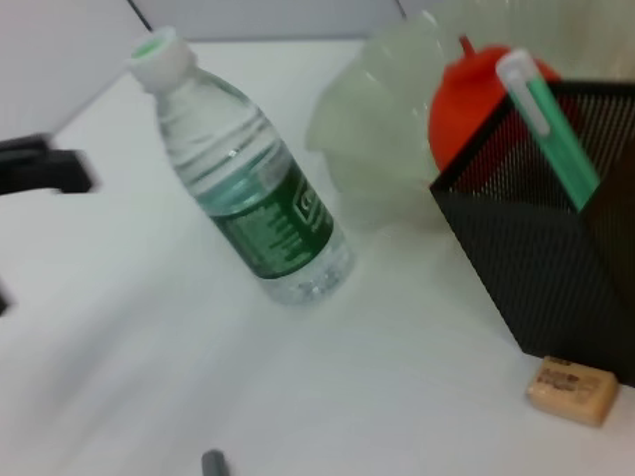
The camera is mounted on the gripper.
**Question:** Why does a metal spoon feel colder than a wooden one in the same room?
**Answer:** Metal conducts heat away from your hand faster than wood does.

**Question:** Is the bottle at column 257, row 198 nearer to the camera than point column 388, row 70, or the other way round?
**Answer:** bottle at column 257, row 198

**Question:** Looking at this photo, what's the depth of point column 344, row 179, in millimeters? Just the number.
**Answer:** 492

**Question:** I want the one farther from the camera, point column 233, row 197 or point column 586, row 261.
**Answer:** point column 233, row 197

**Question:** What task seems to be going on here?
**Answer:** Possibly picking up or tidying tabletop items.

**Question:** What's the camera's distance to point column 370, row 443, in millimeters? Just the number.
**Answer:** 407

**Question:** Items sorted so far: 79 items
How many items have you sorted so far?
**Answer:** 79 items.

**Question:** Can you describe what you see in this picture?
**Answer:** I see a clear bottle with a green label on a white surface, near a black mesh holder with a green and white item in it, a red object in a pale wavy-edged holder, and a small tan block.

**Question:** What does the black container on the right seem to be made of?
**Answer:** It seems to be made of black mesh, probably metal.

